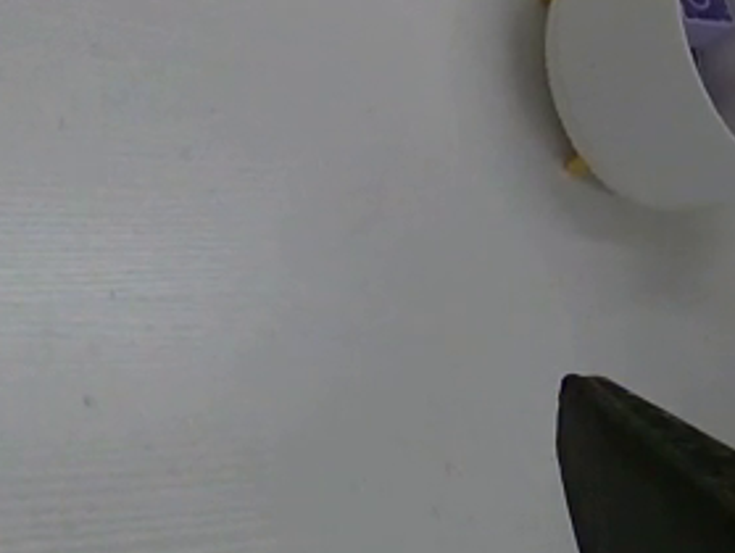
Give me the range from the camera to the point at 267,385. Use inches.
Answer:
16.0 in
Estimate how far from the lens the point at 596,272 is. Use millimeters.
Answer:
531 mm
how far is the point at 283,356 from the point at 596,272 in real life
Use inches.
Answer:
7.6 in
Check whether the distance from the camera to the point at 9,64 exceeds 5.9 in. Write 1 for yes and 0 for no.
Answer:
1
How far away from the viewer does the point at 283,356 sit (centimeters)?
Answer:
41.3 cm
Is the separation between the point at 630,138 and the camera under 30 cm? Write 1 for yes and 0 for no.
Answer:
0
